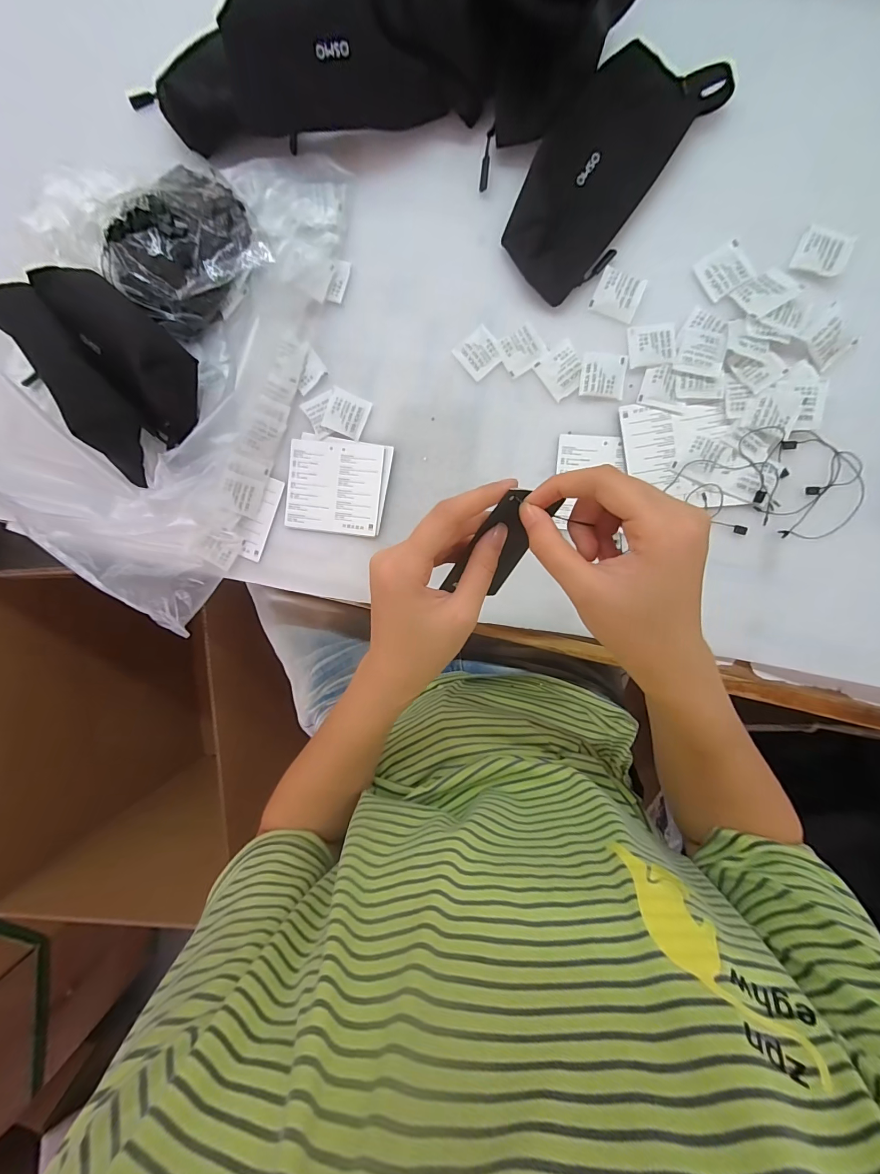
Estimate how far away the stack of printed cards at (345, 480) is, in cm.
41.0
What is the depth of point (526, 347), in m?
0.38
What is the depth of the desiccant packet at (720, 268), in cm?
35.4
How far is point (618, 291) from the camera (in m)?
0.36
